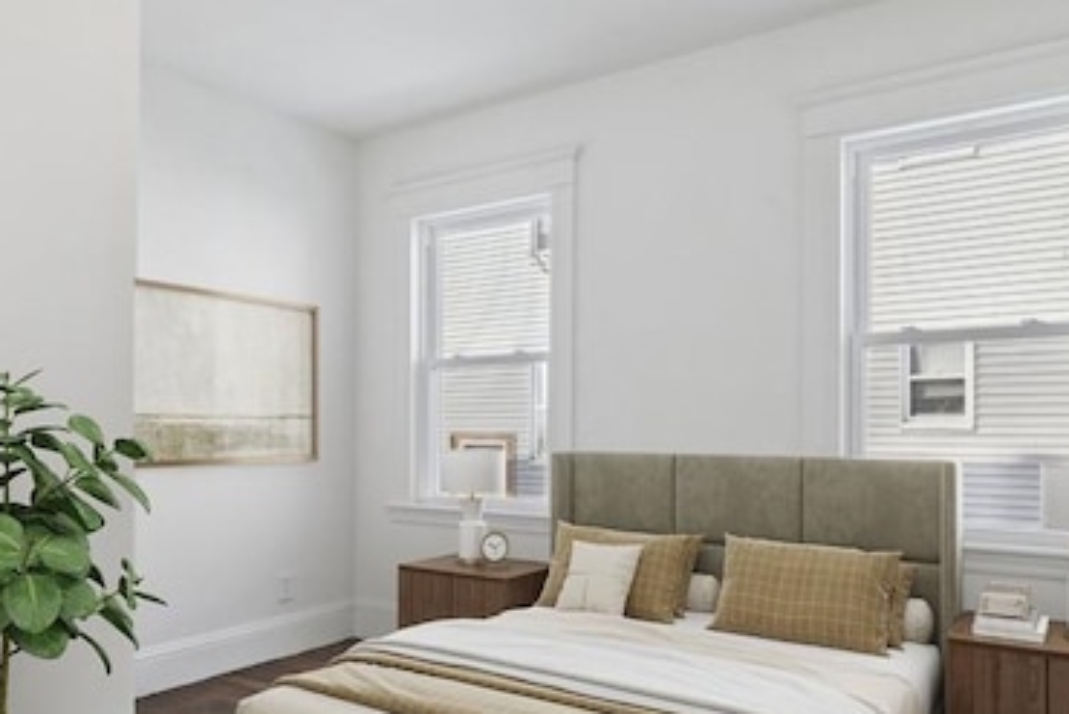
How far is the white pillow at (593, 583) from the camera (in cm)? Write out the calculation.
Edge pixels: (555, 607), (642, 545)
Actual size ≈ 42.7 cm
Apparent size = sqrt((642 - 555)^2 + (607 - 545)^2) = 107 px
Focal length ≈ 870 px
Distance = focal length * actual size / apparent size = 870 * 42.7 / 107 = 347.2 cm
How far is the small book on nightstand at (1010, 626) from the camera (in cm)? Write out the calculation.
Edge pixels: (972, 628), (1049, 629)
Actual size ≈ 25.1 cm
Apparent size = sqrt((1049 - 972)^2 + (629 - 628)^2) = 77 px
Distance = focal length * actual size / apparent size = 870 * 25.1 / 77 = 283.6 cm
